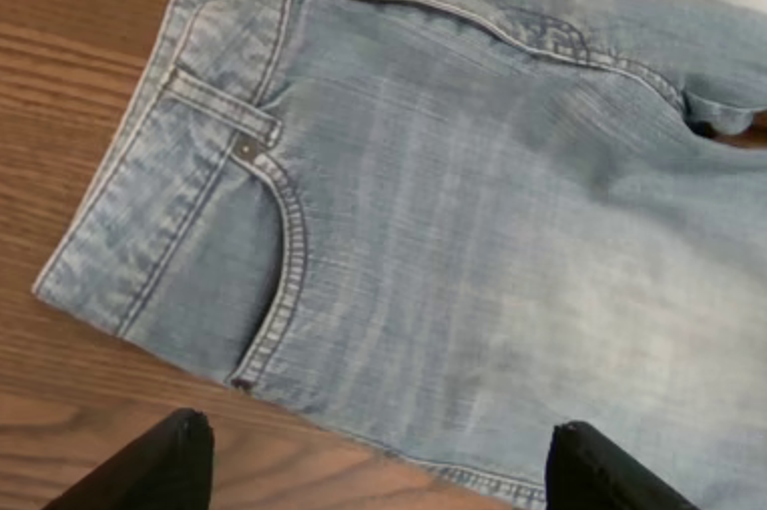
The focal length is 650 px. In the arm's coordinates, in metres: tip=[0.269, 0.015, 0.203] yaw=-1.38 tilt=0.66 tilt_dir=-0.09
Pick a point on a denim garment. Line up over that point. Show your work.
Denim garment: pixel (416, 225)
Where the gripper would land: (285, 365)
Error right in the picture: about 0.062 m
Error up in the picture: about 0.068 m
Picture right, in the arm's axes = (cos(yaw), sin(yaw)) = (cos(-1.38), sin(-1.38)) = (0.190, -0.982)
Picture up, in the arm's axes = (-sin(yaw), cos(yaw)) = (0.982, 0.190)
Move = error right * picture right + error up * picture up = 0.062 * (0.190, -0.982) + 0.068 * (0.982, 0.190) = (0.079, -0.048) m
Target = tip + move = (0.269, 0.015) + (0.079, -0.048) = (0.348, -0.033) m
Distance to move = sqrt(0.079^2 + (-0.048)^2) = 0.092 m
Lined up before moving (within 0.02 m)? 0.092 >= 0.02, so no
